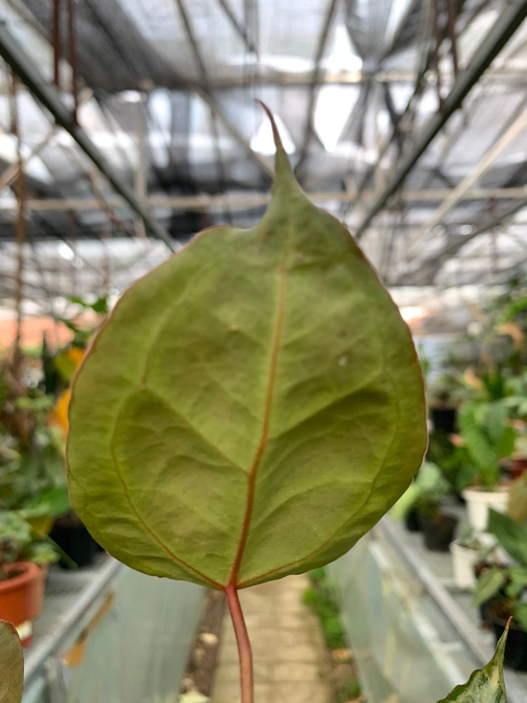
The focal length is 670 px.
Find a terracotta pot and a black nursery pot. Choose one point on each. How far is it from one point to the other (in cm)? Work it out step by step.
Terracotta pot: at (41, 588), depth ≈ 103.3 cm
Black nursery pot: at (486, 603), depth ≈ 107.6 cm
Gap across the image ≈ 70.4 cm
Depth gap = 107.6 - 103.3 = 4.3 cm
Total distance = √(gap across the image² + depth gap²) = √(70.4² + 4.3²) = 70.5 cm
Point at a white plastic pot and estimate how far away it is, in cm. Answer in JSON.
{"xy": [463, 565], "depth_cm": 122.9}
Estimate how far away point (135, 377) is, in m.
0.404
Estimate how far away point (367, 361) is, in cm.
40.5
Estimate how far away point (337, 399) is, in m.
0.410
